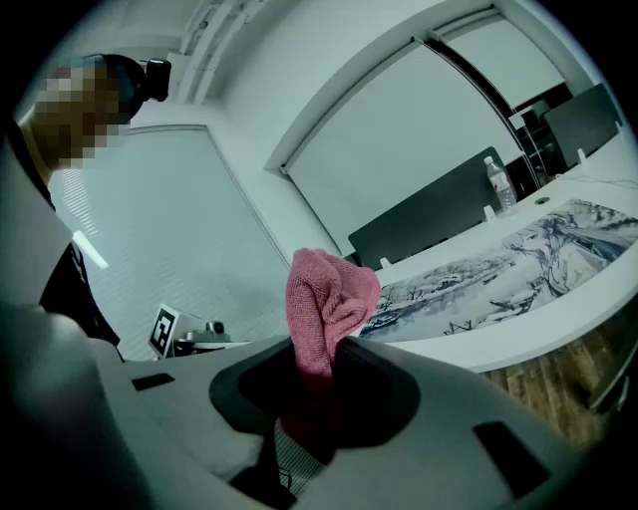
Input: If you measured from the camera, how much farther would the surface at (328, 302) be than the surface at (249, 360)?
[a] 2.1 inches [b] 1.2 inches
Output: [b] 1.2 inches
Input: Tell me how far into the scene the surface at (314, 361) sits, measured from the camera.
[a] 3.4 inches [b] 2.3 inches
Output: [a] 3.4 inches
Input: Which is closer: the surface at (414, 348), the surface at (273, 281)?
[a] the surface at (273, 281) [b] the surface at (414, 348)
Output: [b] the surface at (414, 348)
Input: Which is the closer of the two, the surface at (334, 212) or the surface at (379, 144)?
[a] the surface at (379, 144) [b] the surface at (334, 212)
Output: [a] the surface at (379, 144)
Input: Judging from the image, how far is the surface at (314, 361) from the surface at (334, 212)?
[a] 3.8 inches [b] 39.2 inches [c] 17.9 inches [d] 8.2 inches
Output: [b] 39.2 inches
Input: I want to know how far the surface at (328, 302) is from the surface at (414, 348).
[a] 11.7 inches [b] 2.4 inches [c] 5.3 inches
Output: [a] 11.7 inches
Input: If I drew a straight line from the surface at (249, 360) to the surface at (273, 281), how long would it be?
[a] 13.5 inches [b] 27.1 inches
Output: [b] 27.1 inches
